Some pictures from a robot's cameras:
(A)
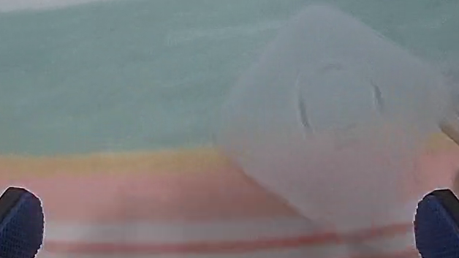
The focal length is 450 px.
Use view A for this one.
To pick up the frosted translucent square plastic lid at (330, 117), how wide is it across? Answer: 74 millimeters
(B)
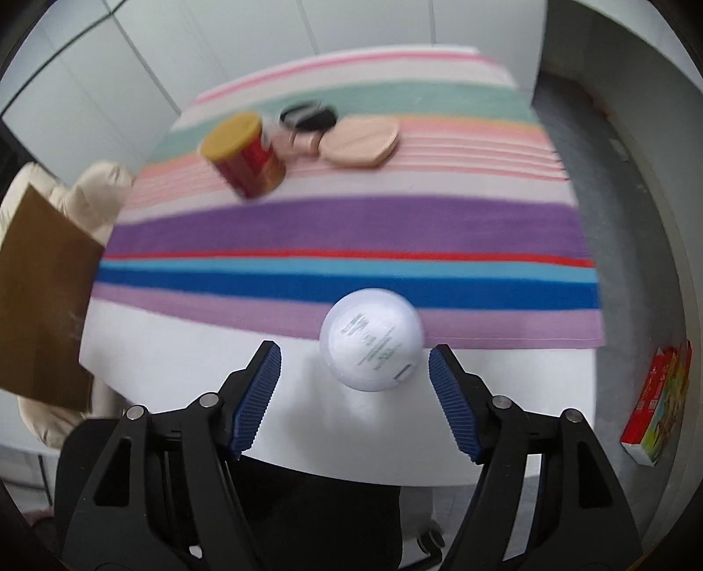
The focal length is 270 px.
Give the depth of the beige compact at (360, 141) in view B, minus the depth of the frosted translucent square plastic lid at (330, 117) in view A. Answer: 43 millimeters
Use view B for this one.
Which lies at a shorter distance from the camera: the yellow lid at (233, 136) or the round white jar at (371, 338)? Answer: the round white jar
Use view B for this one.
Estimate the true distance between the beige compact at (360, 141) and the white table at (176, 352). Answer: 236 millimeters
